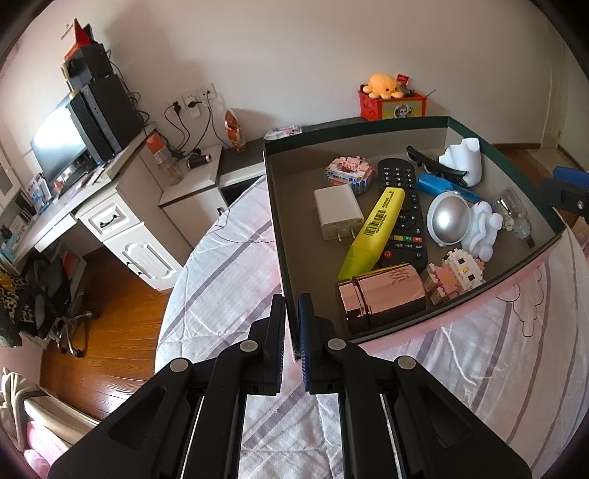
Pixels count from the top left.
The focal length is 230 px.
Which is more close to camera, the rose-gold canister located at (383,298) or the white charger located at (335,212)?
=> That would be the rose-gold canister.
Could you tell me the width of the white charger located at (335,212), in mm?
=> I'd estimate 38 mm.
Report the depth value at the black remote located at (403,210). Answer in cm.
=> Depth: 19.1 cm.
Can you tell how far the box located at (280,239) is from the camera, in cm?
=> It's roughly 15.2 cm from the lens.
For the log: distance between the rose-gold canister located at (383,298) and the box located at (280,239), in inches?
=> Around 3.0 in, point to point.
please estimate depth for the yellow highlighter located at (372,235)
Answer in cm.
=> I'd estimate 17.1 cm.
